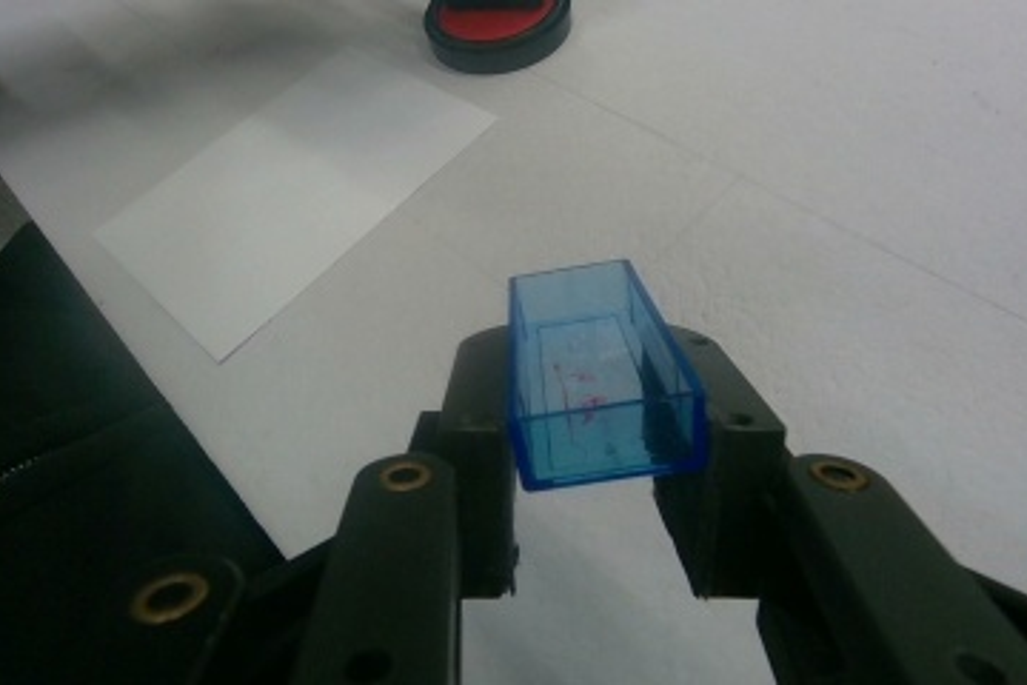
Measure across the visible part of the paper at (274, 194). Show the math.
Physical span: about 14.5 cm
Endpoints: (156, 299), (406, 78)
Span in the image = sqrt((406 - 156)^2 + (299 - 78)^2) = 334 px
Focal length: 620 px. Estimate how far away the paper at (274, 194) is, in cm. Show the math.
Distance from the camera = focal length * physical span / span in the image = 620 * 14.5 / 334 = 26.9 cm
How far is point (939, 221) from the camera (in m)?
0.21
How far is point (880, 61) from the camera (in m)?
0.25
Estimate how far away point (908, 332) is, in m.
0.19
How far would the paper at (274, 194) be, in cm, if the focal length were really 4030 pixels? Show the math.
Distance from the camera = focal length * physical span / span in the image = 4030 * 14.5 / 334 = 175.0 cm
